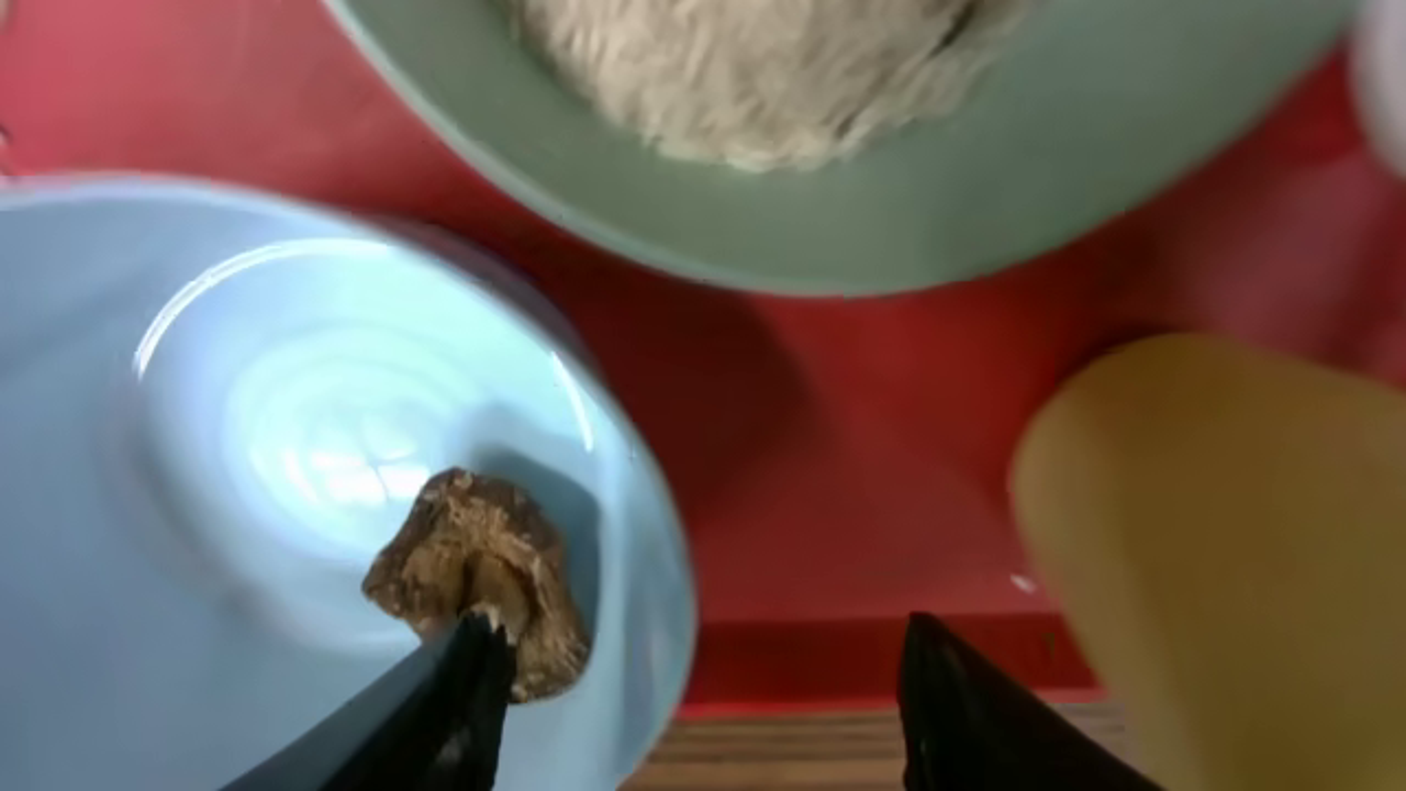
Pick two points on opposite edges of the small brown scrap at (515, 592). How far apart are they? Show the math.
Physical span ~ 3.6 cm
Endpoints: (407, 519), (589, 642)
Span in pixels = sqrt((589 - 407)**2 + (642 - 519)**2) = 220 px
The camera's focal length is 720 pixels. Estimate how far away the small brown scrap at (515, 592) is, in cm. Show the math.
Distance from the camera = focal length * physical span / span in pixels = 720 * 3.6 / 220 = 11.8 cm
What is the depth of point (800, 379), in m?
0.137
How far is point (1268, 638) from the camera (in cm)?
8.6
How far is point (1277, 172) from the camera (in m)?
0.126
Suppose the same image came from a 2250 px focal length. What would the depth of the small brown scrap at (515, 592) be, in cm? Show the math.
Distance from the camera = focal length * physical span / span in pixels = 2250 * 3.6 / 220 = 36.8 cm
